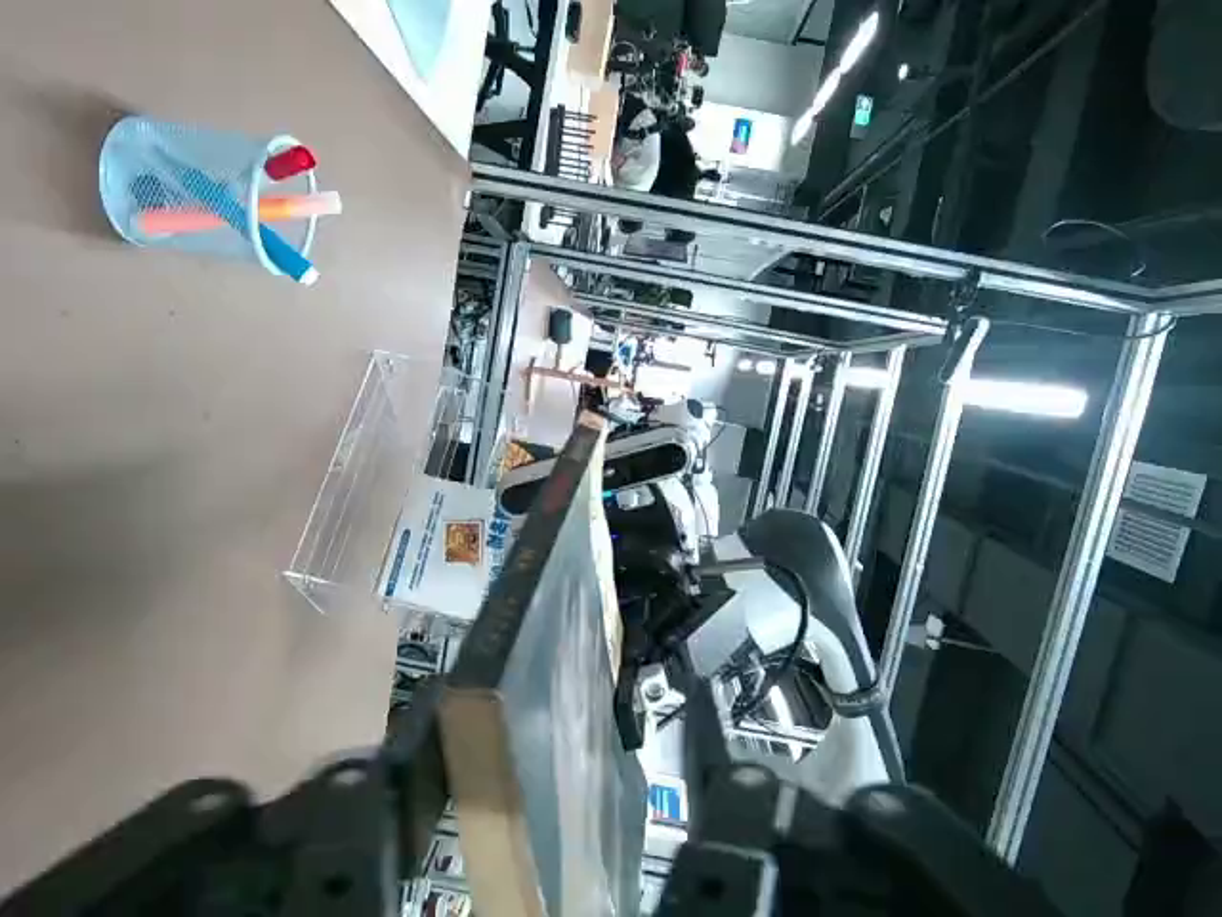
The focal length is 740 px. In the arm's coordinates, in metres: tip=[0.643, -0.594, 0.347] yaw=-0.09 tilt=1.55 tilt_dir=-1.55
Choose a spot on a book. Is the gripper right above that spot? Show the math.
Book: pixel (556, 669)
Spot straight below the gripper: (559, 706)
Error right in the image ~ 0.007 m
Error up in the image ~ -0.002 m
Image right, in the arm's axes = (cos(yaw), sin(yaw)) = (cos(-0.09), sin(-0.09)) = (0.996, -0.090)
Image up, in the arm's axes = (-sin(yaw), cos(yaw)) = (0.090, 0.996)
Move = error right * image right + error up * image up = 0.007 * (0.996, -0.090) + (-0.002) * (0.090, 0.996) = (0.007, -0.003) m
New position = tip + move = (0.643, -0.594) + (0.007, -0.003) = (0.650, -0.597) m
Distance to move = sqrt(0.007**2 + (-0.003)**2) = 0.008 m
Lined up (within 0.02 m)? 0.008 < 0.02, so yes
